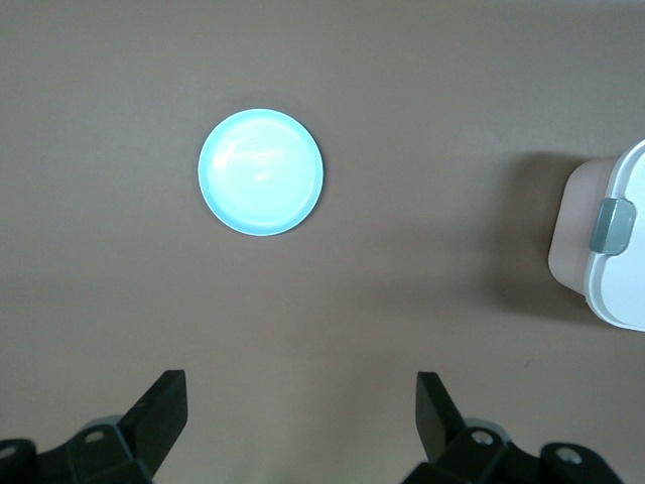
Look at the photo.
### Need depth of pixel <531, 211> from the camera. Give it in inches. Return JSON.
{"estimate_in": 23.8}

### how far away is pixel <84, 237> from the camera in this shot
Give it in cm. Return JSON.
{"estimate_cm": 61.4}

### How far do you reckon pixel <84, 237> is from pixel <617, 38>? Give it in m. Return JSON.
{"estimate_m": 0.859}

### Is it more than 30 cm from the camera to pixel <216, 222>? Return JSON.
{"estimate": true}

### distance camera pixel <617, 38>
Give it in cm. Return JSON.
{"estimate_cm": 56.7}

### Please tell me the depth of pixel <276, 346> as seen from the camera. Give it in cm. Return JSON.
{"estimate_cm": 64.1}

